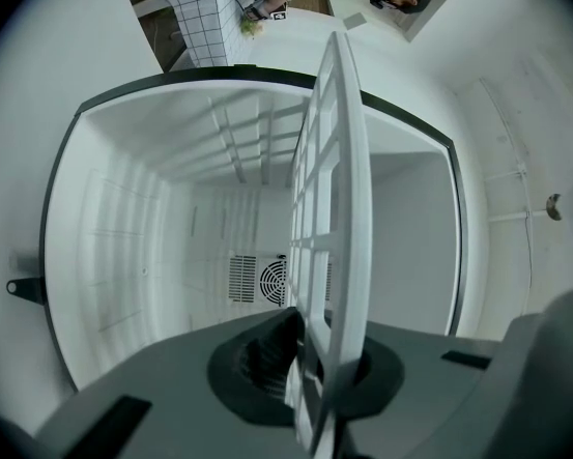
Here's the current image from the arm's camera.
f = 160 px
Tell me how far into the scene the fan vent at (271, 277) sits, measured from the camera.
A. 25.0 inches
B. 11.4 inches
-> B.
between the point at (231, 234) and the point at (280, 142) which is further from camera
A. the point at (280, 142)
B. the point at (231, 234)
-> B.
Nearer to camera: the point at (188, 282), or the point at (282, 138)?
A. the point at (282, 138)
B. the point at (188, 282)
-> A.
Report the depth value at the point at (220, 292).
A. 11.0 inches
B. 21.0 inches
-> A.
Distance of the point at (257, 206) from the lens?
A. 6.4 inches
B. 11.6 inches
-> B.
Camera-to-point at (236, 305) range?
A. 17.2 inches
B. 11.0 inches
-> B.
